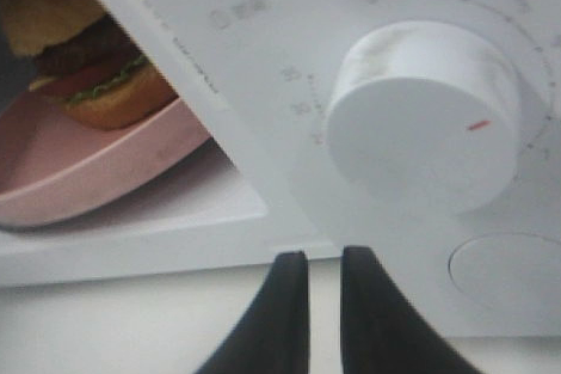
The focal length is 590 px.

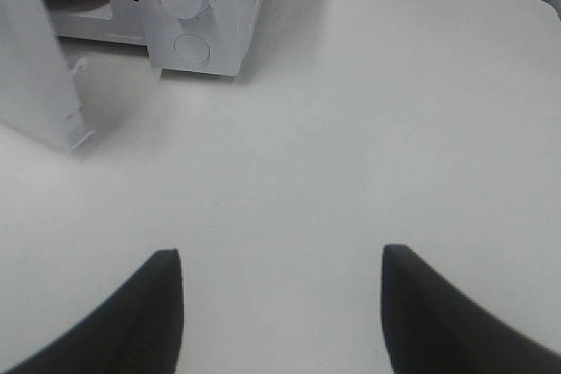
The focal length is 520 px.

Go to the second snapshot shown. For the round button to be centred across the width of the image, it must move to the right.
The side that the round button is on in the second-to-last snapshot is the right.
